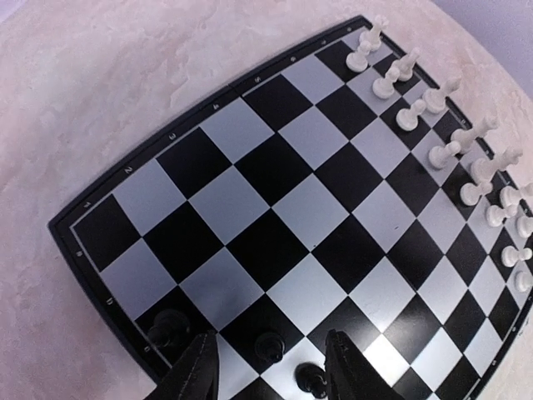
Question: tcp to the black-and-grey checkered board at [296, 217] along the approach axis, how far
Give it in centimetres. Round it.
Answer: 7 centimetres

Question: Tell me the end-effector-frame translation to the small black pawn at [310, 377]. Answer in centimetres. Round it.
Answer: 2 centimetres right, 5 centimetres down, 1 centimetre forward

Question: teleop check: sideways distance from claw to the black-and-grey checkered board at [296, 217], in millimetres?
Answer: 15 millimetres right

